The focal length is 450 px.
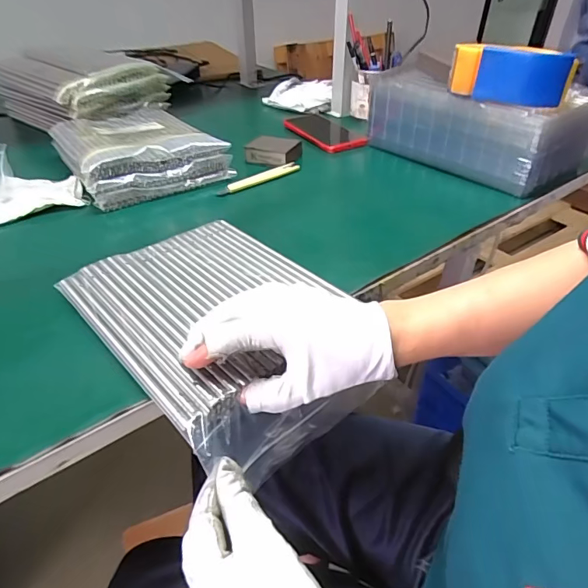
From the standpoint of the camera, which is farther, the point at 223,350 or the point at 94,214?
the point at 94,214

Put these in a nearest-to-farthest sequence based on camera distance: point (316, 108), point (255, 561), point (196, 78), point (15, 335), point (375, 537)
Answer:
point (255, 561), point (15, 335), point (375, 537), point (316, 108), point (196, 78)

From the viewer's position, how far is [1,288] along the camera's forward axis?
42.6 cm

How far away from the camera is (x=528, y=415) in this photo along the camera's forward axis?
203mm

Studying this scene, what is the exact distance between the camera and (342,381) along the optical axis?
0.999 feet

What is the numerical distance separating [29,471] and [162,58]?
3.645 feet

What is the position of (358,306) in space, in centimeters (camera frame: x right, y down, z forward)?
(5.0, 0.9, 34.6)

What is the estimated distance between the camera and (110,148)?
55.0 centimetres

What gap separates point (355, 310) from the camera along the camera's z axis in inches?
13.28

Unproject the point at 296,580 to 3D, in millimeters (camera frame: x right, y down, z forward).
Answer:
(2, 163, 255)

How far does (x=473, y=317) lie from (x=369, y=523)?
22.6 cm

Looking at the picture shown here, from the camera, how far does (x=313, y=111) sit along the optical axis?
86.2cm

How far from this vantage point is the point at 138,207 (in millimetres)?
570

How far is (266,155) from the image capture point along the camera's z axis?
0.661 metres

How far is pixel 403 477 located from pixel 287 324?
0.210 meters

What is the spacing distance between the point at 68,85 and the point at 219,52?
24.99 inches

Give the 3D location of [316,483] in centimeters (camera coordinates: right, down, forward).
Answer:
(2.2, 17.9, 42.5)

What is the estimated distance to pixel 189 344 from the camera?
31.7 centimetres

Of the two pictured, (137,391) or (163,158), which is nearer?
(137,391)

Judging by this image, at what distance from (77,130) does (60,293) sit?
0.342 meters

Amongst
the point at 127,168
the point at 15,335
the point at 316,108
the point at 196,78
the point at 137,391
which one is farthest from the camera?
the point at 196,78

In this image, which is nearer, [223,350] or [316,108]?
[223,350]

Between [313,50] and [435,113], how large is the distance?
1750mm
